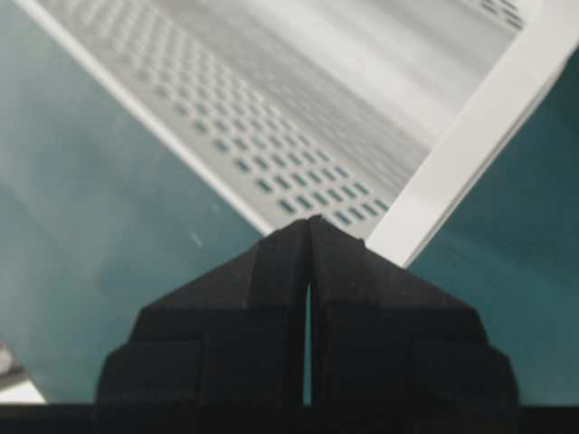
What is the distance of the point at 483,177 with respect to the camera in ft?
1.039

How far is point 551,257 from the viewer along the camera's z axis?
11.92 inches

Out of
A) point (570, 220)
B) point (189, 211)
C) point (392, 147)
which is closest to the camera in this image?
point (570, 220)

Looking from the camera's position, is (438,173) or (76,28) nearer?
(438,173)

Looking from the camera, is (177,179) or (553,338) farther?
(177,179)

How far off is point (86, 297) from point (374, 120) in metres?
0.284

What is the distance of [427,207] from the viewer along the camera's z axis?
214 mm

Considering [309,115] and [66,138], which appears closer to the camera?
[309,115]

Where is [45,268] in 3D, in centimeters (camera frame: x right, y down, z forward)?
(-20.6, 3.7, 50.4)

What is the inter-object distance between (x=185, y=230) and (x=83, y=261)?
4.44 inches

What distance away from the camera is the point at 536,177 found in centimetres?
30.3

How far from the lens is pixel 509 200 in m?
0.311

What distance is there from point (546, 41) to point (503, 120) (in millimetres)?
28

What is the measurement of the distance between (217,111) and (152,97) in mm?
38

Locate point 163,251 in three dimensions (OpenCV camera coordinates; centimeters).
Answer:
(-9.1, 2.0, 43.6)

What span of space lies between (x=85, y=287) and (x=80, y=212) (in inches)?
2.46

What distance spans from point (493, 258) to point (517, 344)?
0.048 meters

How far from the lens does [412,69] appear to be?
0.332 m

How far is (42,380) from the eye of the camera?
0.521m

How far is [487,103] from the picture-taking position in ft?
0.655

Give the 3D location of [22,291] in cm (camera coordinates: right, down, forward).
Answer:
(-23.5, 5.9, 52.3)

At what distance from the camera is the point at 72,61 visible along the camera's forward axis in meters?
0.466

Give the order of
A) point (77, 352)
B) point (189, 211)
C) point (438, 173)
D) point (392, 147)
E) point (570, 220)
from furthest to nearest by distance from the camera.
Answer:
point (77, 352) → point (189, 211) → point (392, 147) → point (570, 220) → point (438, 173)
